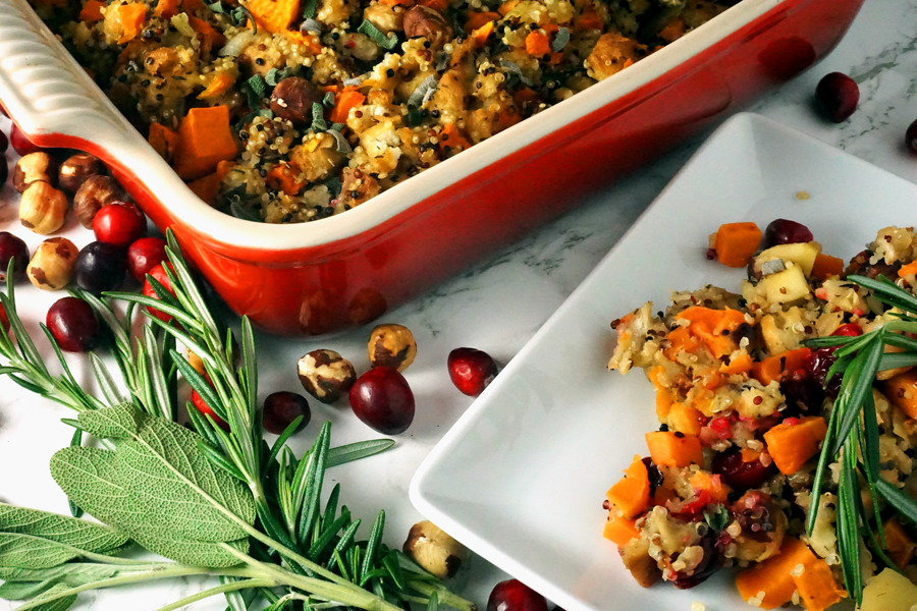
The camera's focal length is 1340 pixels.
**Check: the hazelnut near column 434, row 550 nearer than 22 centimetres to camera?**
No.

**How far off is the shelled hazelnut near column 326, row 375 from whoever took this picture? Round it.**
About 35 centimetres.

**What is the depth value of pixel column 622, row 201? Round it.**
About 40 centimetres.

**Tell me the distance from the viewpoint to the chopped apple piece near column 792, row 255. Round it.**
About 35 centimetres.

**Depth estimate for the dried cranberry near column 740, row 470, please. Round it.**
About 31 centimetres.

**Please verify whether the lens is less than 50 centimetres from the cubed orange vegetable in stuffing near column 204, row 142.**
Yes.

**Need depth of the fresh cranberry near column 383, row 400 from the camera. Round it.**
About 34 centimetres.

